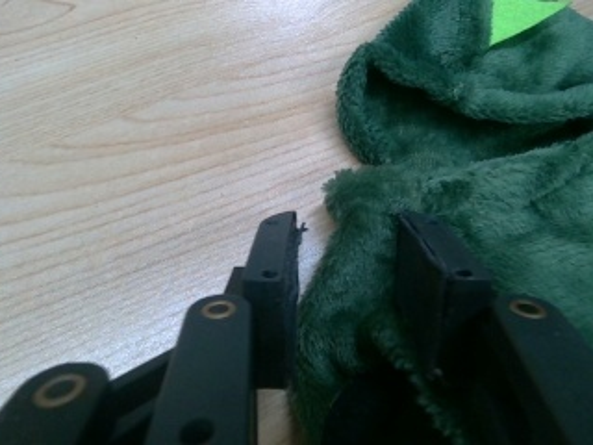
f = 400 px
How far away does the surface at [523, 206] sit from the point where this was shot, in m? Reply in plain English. 0.091 m, roughly.
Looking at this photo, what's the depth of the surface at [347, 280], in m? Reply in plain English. About 0.085 m from the camera.
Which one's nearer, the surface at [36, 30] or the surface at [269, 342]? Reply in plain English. The surface at [269, 342], it seems.
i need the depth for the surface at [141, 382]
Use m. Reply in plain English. 0.065 m.
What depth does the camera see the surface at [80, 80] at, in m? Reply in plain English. I'd estimate 0.128 m.
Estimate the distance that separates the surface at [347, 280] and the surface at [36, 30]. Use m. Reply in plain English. I get 0.131 m.
